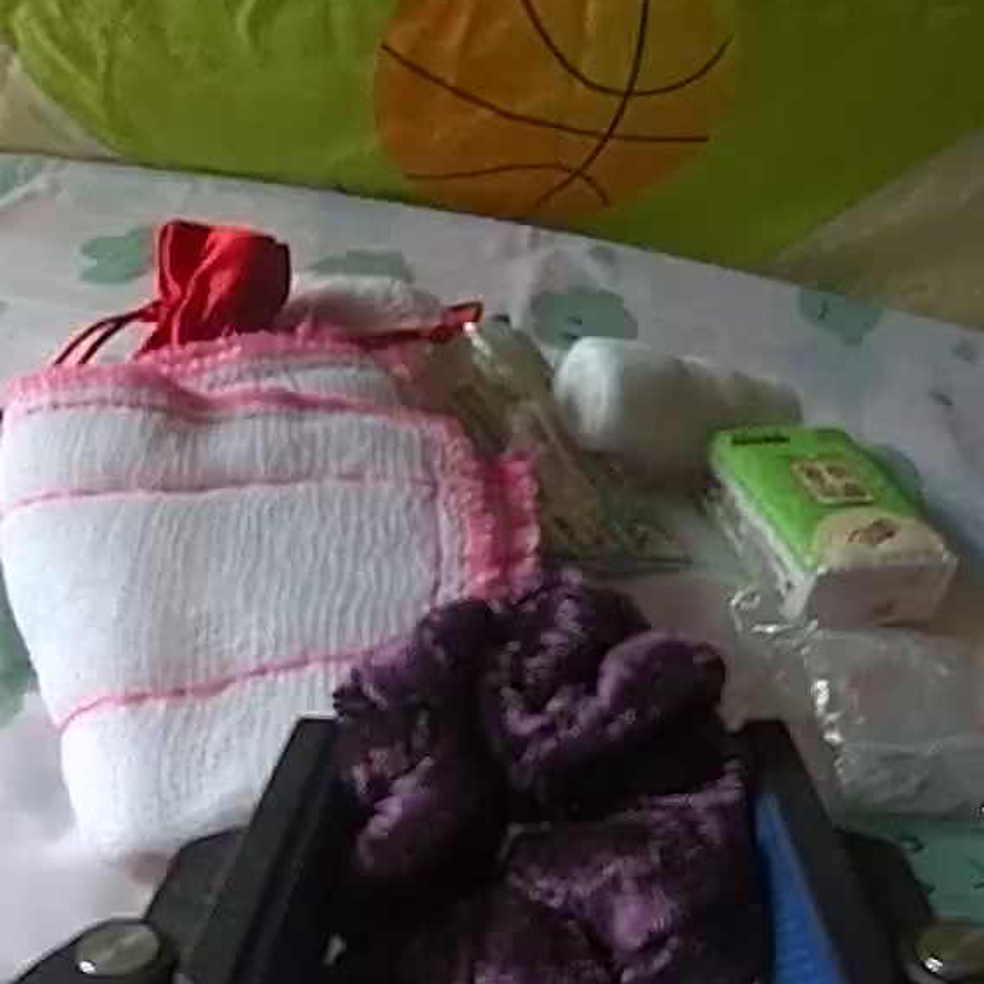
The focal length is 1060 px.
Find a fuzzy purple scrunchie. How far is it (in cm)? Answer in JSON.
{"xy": [553, 872], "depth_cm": 9.3}
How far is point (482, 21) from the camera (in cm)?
40.1
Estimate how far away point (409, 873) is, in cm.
9.4
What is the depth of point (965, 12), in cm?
38.1
